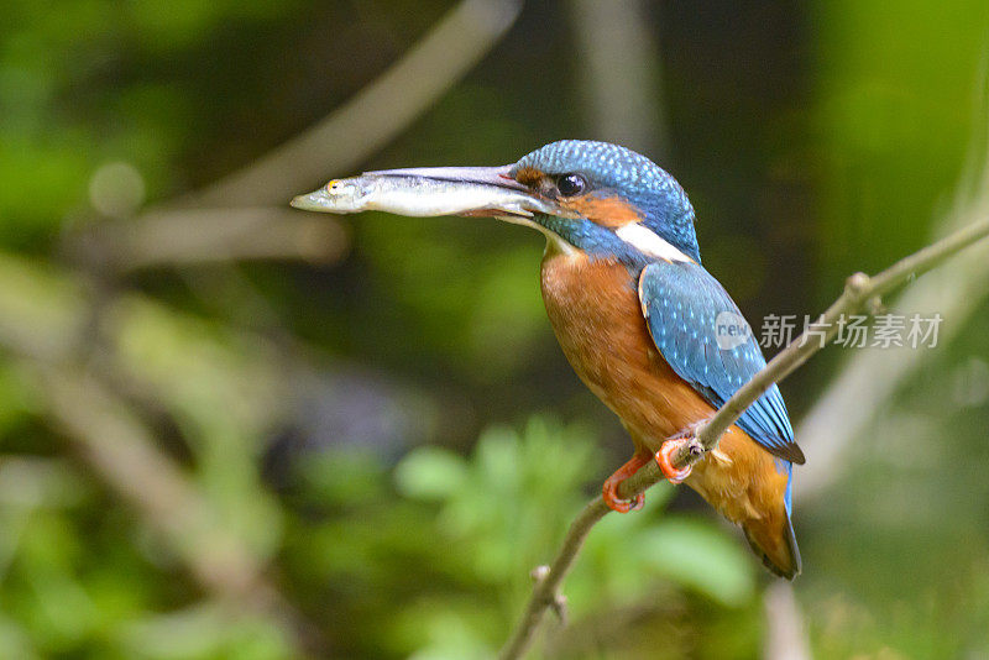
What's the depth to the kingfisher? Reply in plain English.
In this image, the depth of the kingfisher is roughly 35.0 cm.
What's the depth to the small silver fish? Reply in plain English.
In this image, the depth of the small silver fish is roughly 31.6 cm.
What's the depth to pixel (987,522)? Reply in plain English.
In this image, the depth of pixel (987,522) is roughly 46.3 cm.
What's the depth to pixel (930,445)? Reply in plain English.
In this image, the depth of pixel (930,445) is roughly 48.3 cm.
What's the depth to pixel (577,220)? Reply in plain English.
In this image, the depth of pixel (577,220) is roughly 34.7 cm.
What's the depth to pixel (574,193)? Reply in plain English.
In this image, the depth of pixel (574,193) is roughly 34.4 cm.
